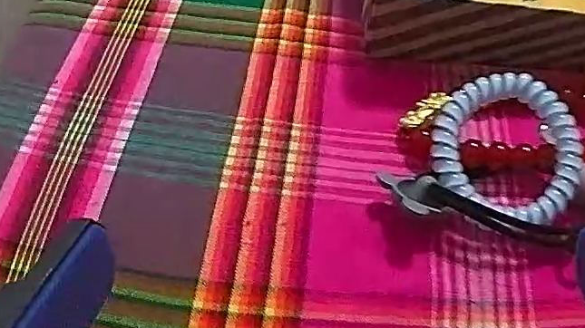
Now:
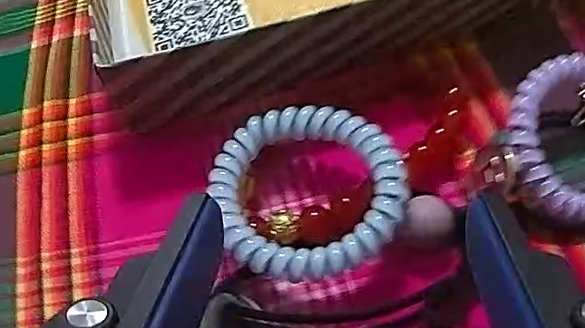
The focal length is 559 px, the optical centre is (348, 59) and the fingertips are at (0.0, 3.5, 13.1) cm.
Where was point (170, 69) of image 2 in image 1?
[423, 13]
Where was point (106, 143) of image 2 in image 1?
[339, 56]
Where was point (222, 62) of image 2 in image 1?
[461, 22]
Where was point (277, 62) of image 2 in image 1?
[503, 38]
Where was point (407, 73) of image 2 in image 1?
[583, 82]
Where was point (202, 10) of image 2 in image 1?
out of view
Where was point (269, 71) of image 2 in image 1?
[493, 43]
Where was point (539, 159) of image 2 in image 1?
out of view
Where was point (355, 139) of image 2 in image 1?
[550, 113]
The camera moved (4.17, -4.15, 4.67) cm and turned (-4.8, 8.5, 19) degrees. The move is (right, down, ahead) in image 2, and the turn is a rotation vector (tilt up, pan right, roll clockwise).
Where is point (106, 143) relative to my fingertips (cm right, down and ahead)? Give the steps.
Same point in image 1: (339, 56)
Lens distortion: too large to triangulate
Depth ≈ 17.4 cm
Right of the camera ≈ -8.1 cm
Down from the camera ≈ 2.8 cm
From the fingertips = (right, down, depth) − fingertips = (-8.1, 2.8, 17.4) − (0.0, 3.5, 13.1) = (-8.1, -0.7, 4.3) cm
Would the fingertips close on that exact spot? no
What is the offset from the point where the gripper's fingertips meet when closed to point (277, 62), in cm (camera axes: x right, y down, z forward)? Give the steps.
Same point in image 1: (503, 38)
Lens distortion: small
Without the rotation = (503, 38) rotated by (4.8, -8.5, -19) degrees = (397, -42)
Shift in x = 397 − 277 = 120 px
Pixels from centre = 397 − 348 = 49 px
Depth = (focal length × move right − pixels from centre × move ahead) ÷ shift = (559 × 4.17 − 49 × 4.67) ÷ 120 = (2331.03 − 228.83) ÷ 120 = 2102.2 ÷ 120 = 17.5 cm
Right of the camera = (x − centre x) × depth ÷ focal length = (277 − 348) × 17.5 ÷ 559 = -2.2 cm
Down from the camera = (y − centre y) × depth ÷ focal length = (62 − 59) × 17.5 ÷ 559 = 0.1 cm
From the fingertips = (right, down, depth) − fingertips = (-2.2, 0.1, 17.5) − (0.0, 3.5, 13.1) = (-2.2, -3.4, 4.4) cm
Would the fingertips close on that exact spot? no
